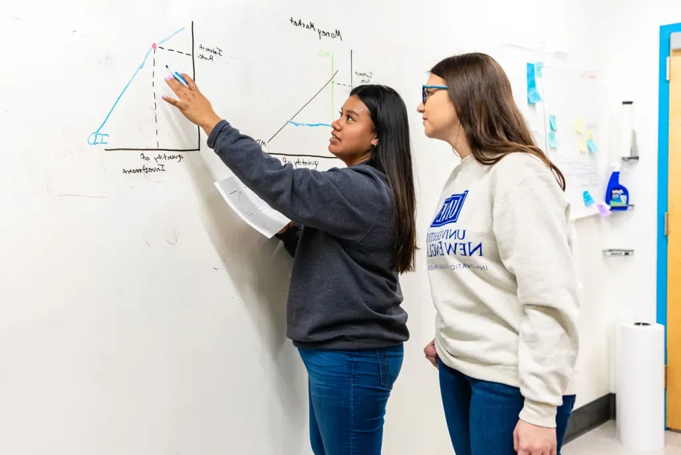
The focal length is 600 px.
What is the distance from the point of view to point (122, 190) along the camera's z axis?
1.38m

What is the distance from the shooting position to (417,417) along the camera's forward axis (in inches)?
87.3

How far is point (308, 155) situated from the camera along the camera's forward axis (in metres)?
1.81

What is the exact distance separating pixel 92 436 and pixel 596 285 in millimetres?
2627

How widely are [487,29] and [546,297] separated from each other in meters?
1.68

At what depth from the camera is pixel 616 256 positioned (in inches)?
128

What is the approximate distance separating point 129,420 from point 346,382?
514mm

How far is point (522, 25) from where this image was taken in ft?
8.68

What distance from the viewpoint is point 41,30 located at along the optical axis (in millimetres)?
1248

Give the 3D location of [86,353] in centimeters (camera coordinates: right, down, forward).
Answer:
(-56, 28, 133)

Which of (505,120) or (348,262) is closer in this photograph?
(505,120)

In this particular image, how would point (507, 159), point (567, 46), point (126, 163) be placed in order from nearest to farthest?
point (507, 159)
point (126, 163)
point (567, 46)

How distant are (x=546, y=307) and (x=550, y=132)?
6.24 feet

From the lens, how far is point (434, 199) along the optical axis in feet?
7.51

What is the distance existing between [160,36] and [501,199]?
2.92 feet

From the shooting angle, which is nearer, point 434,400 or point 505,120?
point 505,120

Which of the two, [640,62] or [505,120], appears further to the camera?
[640,62]

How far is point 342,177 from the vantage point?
1.42 m

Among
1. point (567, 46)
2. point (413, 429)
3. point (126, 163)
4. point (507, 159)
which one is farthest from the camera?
point (567, 46)

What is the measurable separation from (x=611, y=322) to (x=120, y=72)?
9.35 ft

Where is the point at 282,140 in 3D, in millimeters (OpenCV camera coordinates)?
(-166, -252, 1736)

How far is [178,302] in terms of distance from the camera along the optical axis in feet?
4.91

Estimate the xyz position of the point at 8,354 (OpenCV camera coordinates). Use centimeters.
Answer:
(-67, 26, 122)
